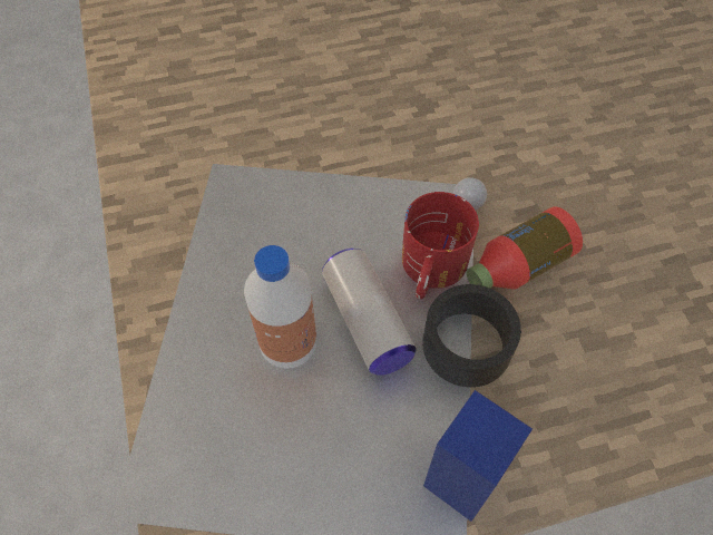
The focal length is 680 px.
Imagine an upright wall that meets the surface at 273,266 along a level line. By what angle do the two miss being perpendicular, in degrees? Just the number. 1
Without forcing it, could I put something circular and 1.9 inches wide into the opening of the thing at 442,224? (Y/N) Y
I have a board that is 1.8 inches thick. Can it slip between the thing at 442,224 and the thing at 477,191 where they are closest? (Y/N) N
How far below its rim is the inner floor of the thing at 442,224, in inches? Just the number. 2.9
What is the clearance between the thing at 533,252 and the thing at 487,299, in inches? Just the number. 0.2
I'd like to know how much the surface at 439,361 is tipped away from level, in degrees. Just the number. 89
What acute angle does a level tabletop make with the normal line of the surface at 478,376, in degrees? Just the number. 0
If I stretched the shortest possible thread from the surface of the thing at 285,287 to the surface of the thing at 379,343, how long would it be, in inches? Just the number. 1.2
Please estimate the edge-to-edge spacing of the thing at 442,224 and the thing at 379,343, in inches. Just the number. 1.0
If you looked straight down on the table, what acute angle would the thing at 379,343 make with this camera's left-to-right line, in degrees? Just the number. 66
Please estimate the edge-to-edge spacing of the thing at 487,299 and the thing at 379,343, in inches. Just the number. 0.5
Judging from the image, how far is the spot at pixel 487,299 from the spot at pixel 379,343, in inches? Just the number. 5.0
